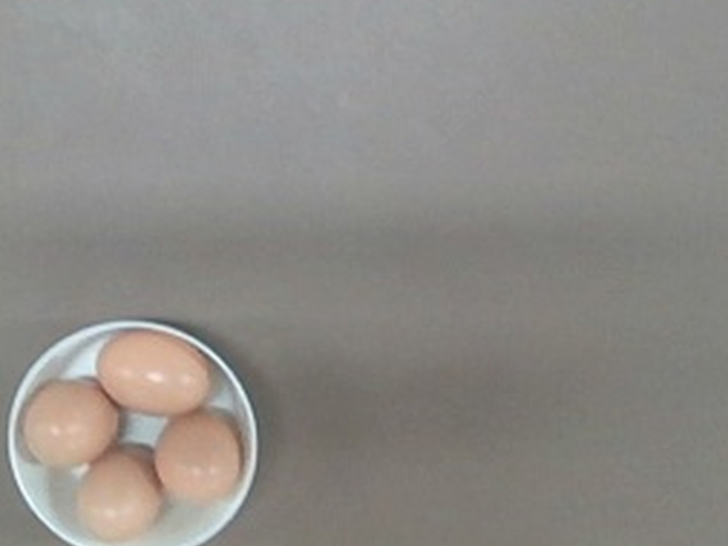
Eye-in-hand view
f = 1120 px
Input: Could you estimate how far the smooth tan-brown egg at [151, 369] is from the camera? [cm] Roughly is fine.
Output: It's about 53 centimetres away.
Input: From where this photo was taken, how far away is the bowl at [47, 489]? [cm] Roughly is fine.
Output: Approximately 55 centimetres.
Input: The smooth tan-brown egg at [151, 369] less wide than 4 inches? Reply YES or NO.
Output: YES
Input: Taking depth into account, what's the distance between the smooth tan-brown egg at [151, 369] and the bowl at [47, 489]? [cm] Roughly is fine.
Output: Around 8 centimetres.
